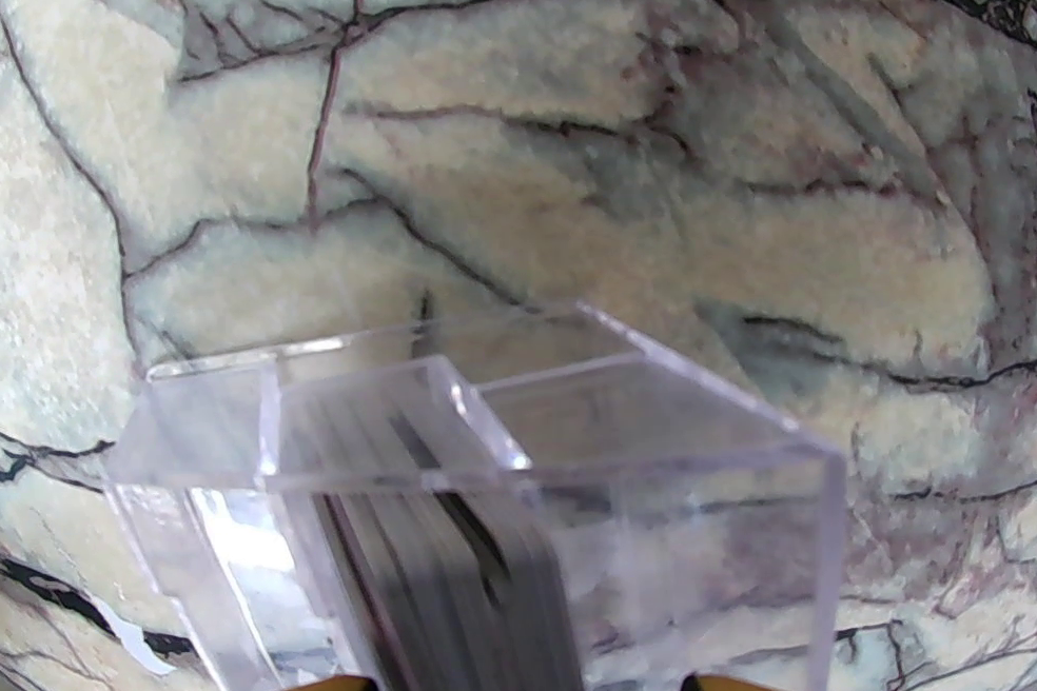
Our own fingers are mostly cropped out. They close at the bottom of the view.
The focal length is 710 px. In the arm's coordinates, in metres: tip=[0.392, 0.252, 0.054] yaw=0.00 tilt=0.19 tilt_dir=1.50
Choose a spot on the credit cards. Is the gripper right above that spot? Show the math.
Credit cards: pixel (455, 603)
Where the gripper would land: (545, 476)
Offset right in the picture ≈ -0.013 m
Offset up in the picture ≈ 0.012 m (measured parallel to the ground, though from here the point appears below the landing spot)
Picture right, in the arm's axes = (cos(yaw), sin(yaw)) = (cos(0.00), sin(0.00)) = (1.000, 0.000)
Picture up, in the arm's axes = (-sin(yaw), cos(yaw)) = (0.000, 1.000)
Move = offset right × picture right + offset up × picture up = -0.013 × (1.000, 0.000) + 0.012 × (0.000, 1.000) = (-0.013, 0.012) m
Goal = tip + move = (0.392, 0.252) + (-0.013, 0.012) = (0.379, 0.264) m
Distance to move = √((-0.013)² + 0.012²) = 0.018 m
Lined up (within 0.02 m)? 0.018 < 0.02, so yes
